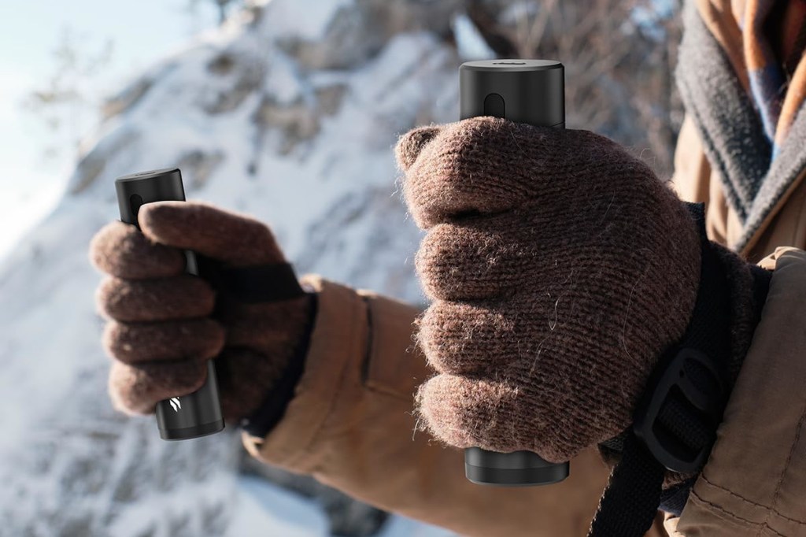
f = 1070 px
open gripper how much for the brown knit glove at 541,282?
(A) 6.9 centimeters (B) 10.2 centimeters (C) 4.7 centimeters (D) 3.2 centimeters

B

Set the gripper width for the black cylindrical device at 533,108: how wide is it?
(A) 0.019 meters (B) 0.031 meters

B

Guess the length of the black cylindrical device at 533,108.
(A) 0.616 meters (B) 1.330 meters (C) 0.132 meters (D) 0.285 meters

C

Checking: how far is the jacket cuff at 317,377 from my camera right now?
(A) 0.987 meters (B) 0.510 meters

B

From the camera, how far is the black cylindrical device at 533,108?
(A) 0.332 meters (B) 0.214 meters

A

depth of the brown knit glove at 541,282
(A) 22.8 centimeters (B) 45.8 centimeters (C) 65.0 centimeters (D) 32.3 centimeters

D

